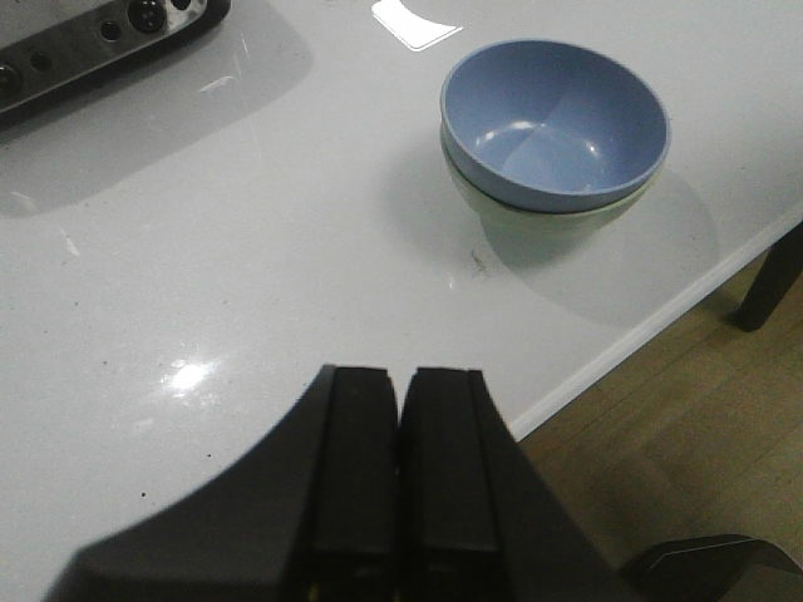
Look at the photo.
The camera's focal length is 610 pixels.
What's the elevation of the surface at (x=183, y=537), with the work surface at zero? Approx. 25.9 cm.
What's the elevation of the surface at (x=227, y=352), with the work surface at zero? Approx. 0.0 cm.
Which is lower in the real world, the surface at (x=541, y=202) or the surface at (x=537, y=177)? The surface at (x=537, y=177).
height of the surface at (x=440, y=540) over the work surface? Approx. 25.1 cm.
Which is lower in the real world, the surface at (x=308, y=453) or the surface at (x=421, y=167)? The surface at (x=421, y=167).
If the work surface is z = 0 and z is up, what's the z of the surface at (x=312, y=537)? Approx. 25.1 cm.
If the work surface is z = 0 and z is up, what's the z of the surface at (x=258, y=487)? Approx. 25.1 cm.
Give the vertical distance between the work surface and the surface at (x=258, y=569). Approx. 26.1 cm.
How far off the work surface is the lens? Approx. 32.7 cm.
